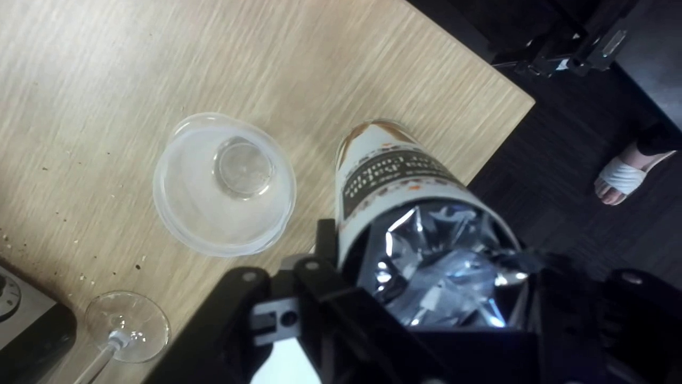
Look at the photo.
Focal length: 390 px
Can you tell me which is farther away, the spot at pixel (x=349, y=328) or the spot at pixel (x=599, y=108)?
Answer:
the spot at pixel (x=599, y=108)
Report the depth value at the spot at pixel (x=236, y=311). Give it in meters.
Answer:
about 0.098 metres
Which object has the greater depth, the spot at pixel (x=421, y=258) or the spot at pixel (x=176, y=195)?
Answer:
the spot at pixel (x=176, y=195)
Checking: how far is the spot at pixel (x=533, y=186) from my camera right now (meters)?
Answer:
about 1.116 metres
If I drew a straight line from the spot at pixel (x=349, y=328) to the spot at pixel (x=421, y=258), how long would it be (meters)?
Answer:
about 0.053 metres
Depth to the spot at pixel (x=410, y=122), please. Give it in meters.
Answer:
about 0.313 metres
